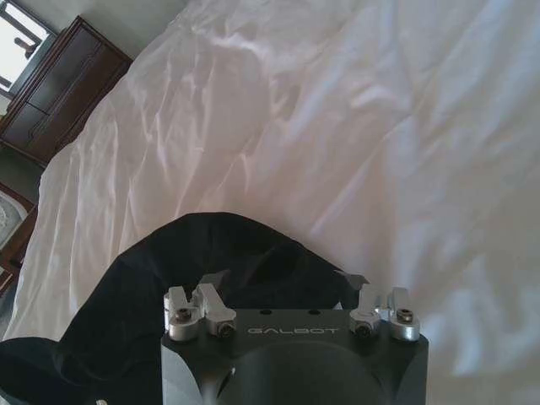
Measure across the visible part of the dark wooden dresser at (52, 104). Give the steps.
Physical size ≈ 111.2 cm
Opposite edges: (18, 150), (104, 38)
Size in the image = √((104 − 18)² + (150 − 38)²) = 141 px
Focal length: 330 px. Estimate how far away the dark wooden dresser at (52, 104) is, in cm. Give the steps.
Depth = focal length × physical size ÷ size in the image = 330 × 111.2 ÷ 141 = 260.3 cm
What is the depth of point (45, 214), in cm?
102.1
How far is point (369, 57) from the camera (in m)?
0.376
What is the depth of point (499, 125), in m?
0.253
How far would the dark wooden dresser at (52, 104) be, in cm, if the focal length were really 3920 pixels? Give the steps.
Depth = focal length × physical size ÷ size in the image = 3920 × 111.2 ÷ 141 = 3091.5 cm
